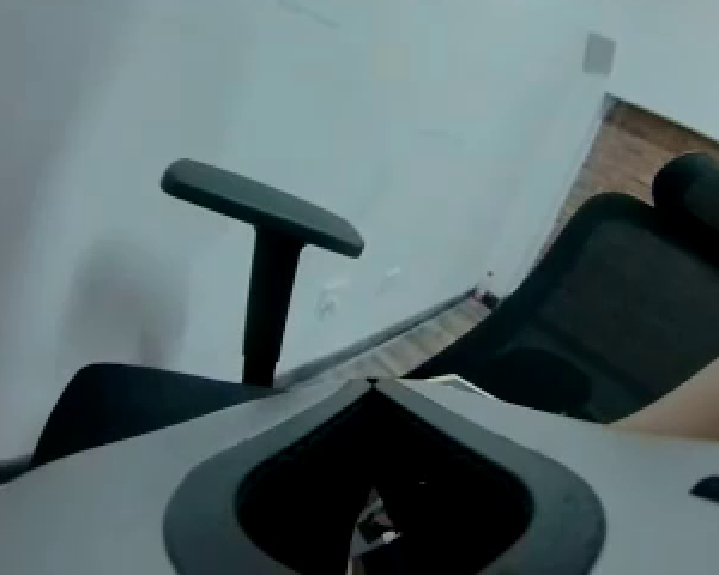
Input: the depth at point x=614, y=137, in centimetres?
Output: approx. 177.2 cm
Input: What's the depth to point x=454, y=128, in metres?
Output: approx. 1.006 m
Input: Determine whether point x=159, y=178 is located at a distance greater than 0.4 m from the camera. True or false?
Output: true
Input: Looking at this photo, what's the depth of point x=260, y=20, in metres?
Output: approx. 0.440 m
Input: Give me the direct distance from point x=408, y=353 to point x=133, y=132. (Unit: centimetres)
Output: approx. 150.8 cm
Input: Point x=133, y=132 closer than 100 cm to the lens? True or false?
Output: true
